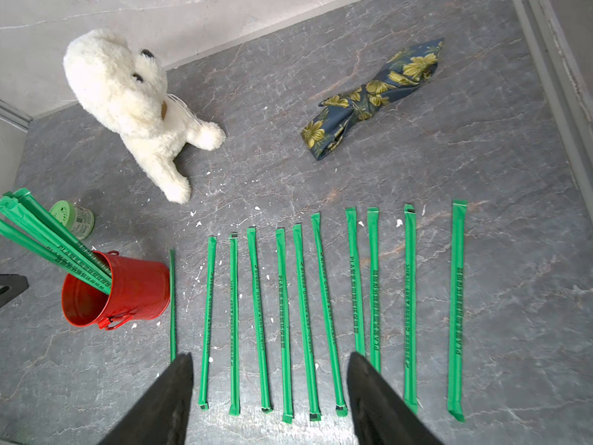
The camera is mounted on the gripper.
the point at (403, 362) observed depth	30.9 centimetres.
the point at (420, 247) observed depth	33.5 centimetres.
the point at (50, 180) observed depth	56.0 centimetres.
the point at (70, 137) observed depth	57.9 centimetres.
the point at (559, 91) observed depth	34.6 centimetres.
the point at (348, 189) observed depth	37.6 centimetres.
